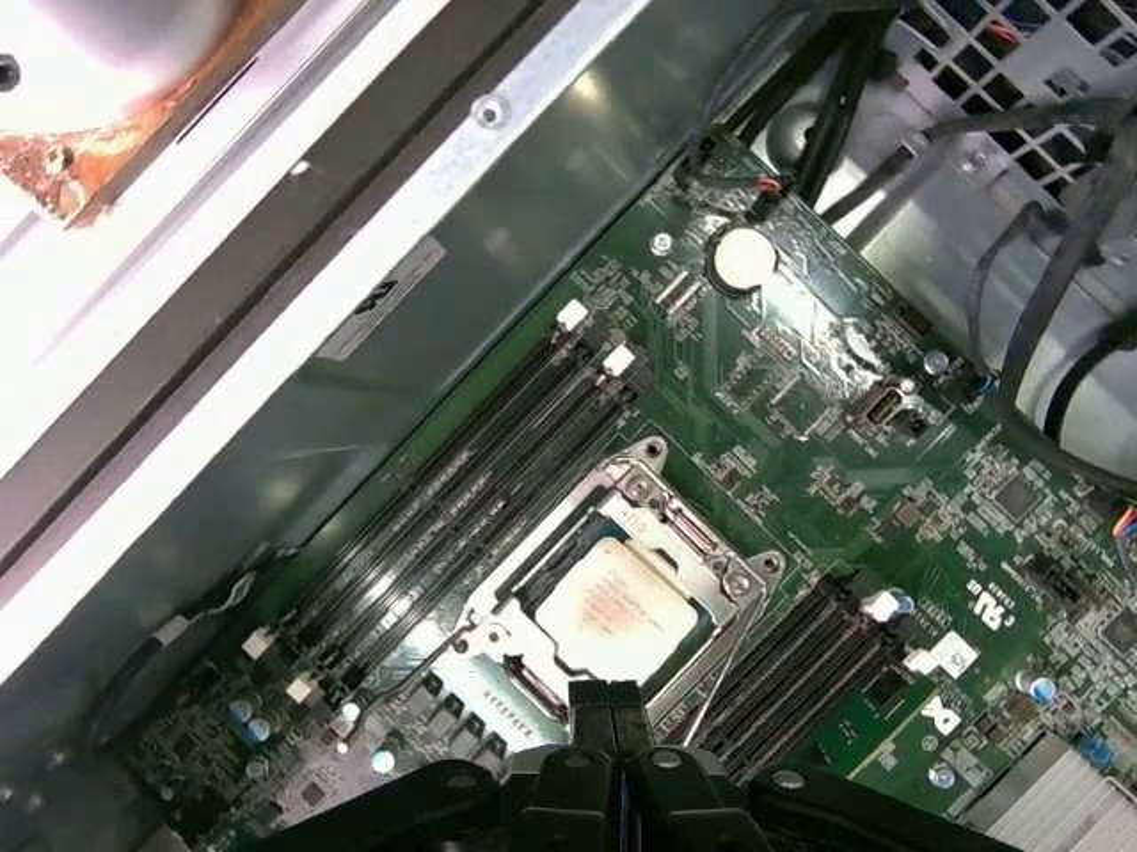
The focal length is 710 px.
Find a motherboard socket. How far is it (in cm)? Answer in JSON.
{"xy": [613, 606], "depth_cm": 23.1}
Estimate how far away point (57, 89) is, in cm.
24.1
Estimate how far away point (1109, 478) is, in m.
0.226
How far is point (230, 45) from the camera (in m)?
0.257
